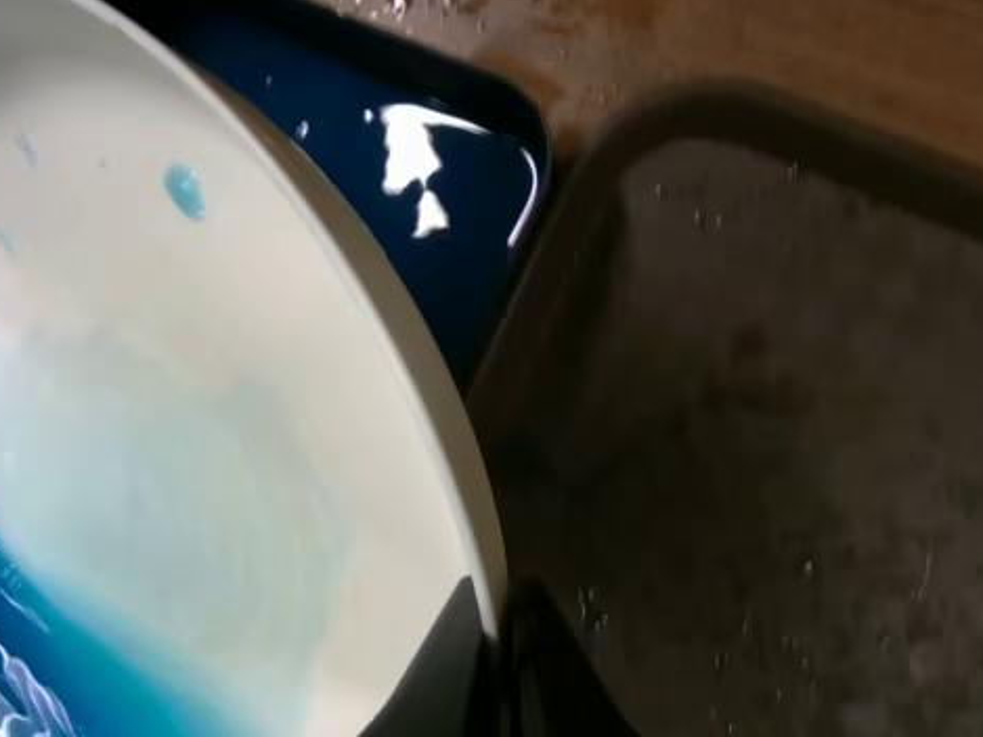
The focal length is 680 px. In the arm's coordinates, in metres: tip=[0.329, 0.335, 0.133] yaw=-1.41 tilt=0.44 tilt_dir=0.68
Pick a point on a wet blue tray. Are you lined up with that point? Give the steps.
Wet blue tray: pixel (420, 132)
Where the gripper would land: (595, 441)
Error right in the picture: about -0.062 m
Error up in the picture: about 0.105 m
Picture right, in the arm's axes = (cos(yaw), sin(yaw)) = (cos(-1.41), sin(-1.41)) = (0.160, -0.987)
Picture up, in the arm's axes = (-sin(yaw), cos(yaw)) = (0.987, 0.160)
Move = error right * picture right + error up * picture up = -0.062 * (0.160, -0.987) + 0.105 * (0.987, 0.160) = (0.094, 0.078) m
Target = tip + move = (0.329, 0.335) + (0.094, 0.078) = (0.423, 0.413) m
Length of the move = sqrt(0.094^2 + 0.078^2) = 0.122 m
Lined up (within 0.02 m)? 0.122 >= 0.02, so no
